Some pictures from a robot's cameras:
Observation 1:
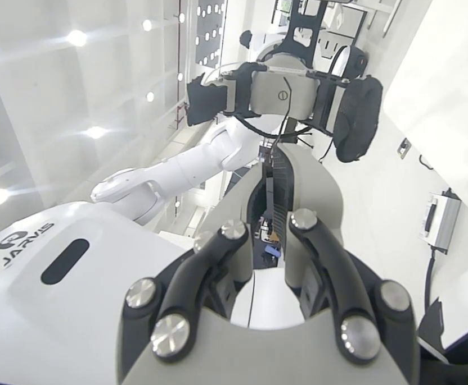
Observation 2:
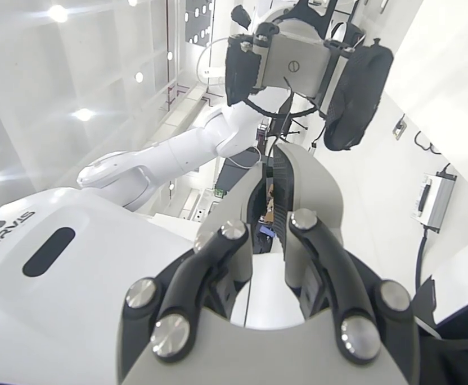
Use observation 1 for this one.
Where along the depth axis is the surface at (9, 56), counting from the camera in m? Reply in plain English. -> Looking through the camera, the surface at (9, 56) is about 3.87 metres away.
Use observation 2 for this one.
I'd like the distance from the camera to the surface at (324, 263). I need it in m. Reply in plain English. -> As far as I can tell, the surface at (324, 263) is 0.07 metres from the camera.
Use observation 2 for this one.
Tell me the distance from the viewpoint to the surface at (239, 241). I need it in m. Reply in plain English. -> The estimated depth of the surface at (239, 241) from the camera is 0.09 metres.
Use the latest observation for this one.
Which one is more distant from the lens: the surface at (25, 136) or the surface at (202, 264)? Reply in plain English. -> Of the surface at (25, 136) and the surface at (202, 264), the more remote from the camera is the surface at (25, 136).
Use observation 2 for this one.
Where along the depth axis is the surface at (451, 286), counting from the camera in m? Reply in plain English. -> The depth at the surface at (451, 286) is 0.65 metres.
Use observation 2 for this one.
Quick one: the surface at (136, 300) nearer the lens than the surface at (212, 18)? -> yes
